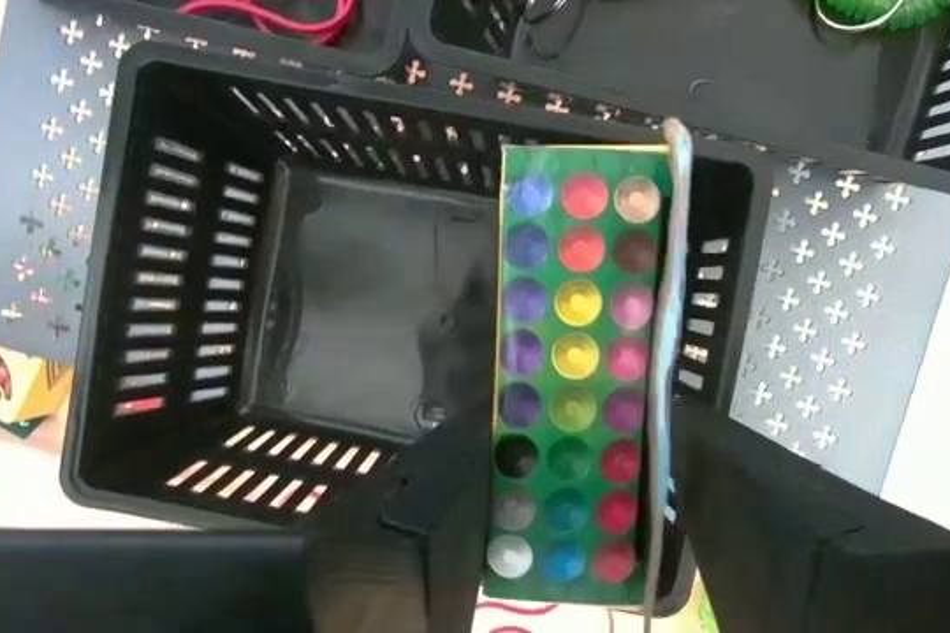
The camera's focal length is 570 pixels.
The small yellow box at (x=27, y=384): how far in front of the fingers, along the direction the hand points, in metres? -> That'd be 0.179 metres.
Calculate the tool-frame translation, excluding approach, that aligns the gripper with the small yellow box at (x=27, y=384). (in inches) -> Aligning the claw with the small yellow box at (x=27, y=384) in the end effector's frame takes 11.4 inches to the left and 3.3 inches down.
